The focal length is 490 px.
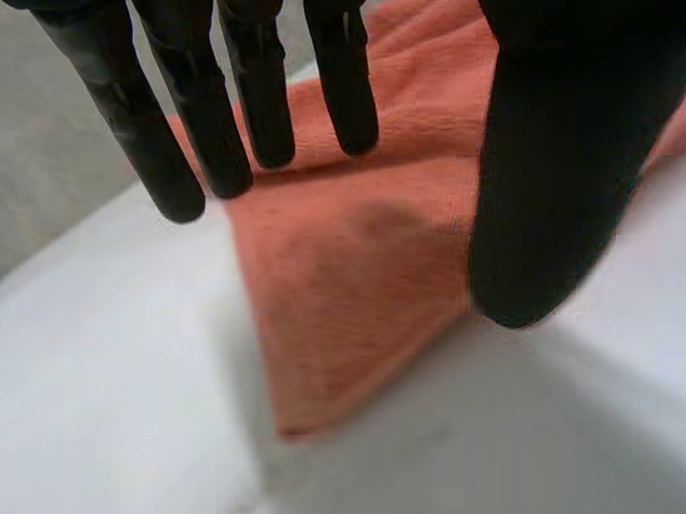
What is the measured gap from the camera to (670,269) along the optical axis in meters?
0.142

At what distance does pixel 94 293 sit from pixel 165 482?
246 mm

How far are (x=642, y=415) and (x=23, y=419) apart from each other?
0.937ft

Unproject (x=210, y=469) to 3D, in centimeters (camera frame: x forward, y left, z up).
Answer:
(15.9, 4.3, -6.9)

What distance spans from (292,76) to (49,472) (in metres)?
0.552

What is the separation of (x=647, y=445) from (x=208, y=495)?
0.122m

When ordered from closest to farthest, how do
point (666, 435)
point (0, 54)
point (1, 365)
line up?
point (666, 435), point (1, 365), point (0, 54)

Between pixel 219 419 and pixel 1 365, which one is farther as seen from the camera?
pixel 1 365

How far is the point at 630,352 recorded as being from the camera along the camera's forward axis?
0.419ft

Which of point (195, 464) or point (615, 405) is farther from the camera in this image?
point (195, 464)

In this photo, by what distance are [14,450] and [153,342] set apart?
0.272 feet

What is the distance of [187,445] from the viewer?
0.173 metres

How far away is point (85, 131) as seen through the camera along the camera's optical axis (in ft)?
1.920

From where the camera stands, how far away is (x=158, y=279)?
318 millimetres

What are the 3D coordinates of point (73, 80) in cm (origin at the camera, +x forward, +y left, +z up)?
(56.2, 31.3, 20.5)

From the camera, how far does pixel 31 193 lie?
0.585 m

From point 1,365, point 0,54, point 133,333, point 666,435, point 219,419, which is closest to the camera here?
point 666,435

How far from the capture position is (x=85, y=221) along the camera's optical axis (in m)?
0.602

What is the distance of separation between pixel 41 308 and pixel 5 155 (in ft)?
0.855

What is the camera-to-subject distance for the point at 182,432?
180mm

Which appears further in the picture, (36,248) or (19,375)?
(36,248)

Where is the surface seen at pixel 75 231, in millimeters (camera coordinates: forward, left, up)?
(586, 323, 30)

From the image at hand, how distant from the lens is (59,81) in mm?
558
